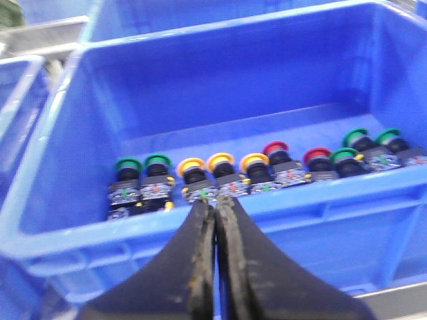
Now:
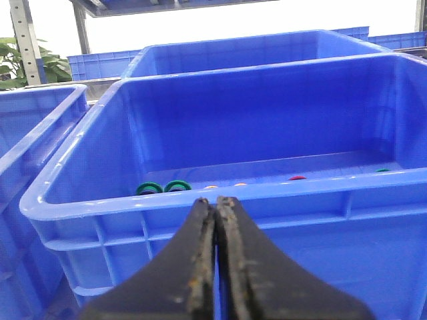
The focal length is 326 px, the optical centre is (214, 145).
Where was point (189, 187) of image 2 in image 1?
[169, 160]
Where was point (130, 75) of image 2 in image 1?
[90, 39]
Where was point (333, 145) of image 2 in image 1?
[309, 99]
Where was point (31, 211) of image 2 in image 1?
[8, 247]
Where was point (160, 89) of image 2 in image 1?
[126, 55]
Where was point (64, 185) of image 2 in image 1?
[37, 200]
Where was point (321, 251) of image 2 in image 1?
[301, 243]
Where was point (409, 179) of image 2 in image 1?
[386, 183]
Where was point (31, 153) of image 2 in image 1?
out of view
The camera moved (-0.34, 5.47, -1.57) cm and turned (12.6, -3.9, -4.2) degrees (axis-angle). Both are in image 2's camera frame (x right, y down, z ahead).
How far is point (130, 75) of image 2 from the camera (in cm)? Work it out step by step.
Match in image 1: (90, 39)
Lens distortion: small
Without the rotation = (90, 39) rotated by (-12.6, 3.9, 4.2) degrees = (125, 108)
Parallax in y = 108 - 75 = 33 px
Pixels from centre = 108 - 145 = -37 px
Depth = (focal length · move down - pixels from centre · move ahead) / parallax = (326 · 5.47 - (-37) · (-1.57)) / 33 = (1783.22 - 58.09) / 33 = 1725.13 / 33 = 52.3 cm
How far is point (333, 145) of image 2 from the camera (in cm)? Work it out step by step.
Match in image 1: (309, 99)
Lens distortion: small
Without the rotation = (309, 99) rotated by (-12.6, 3.9, 4.2) degrees = (334, 179)
Parallax in y = 179 - 145 = 34 px
Pixels from centre = 179 - 145 = 34 px
Depth = (focal length · move down - pixels from centre · move ahead) / parallax = (326 · 5.47 - 34 · (-1.57)) / 34 = (1783.22 - (-53.38)) / 34 = 1836.6 / 34 = 54.0 cm
